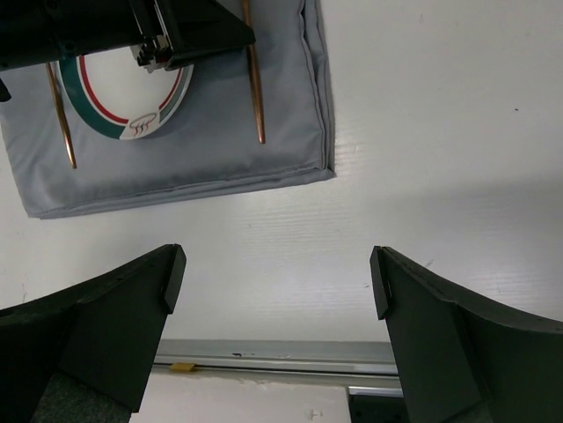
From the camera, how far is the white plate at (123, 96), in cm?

41.1

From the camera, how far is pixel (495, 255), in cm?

30.4

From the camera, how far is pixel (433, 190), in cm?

31.4

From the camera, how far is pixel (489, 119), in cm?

29.0

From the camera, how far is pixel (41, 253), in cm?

51.6

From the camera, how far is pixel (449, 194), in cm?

31.0

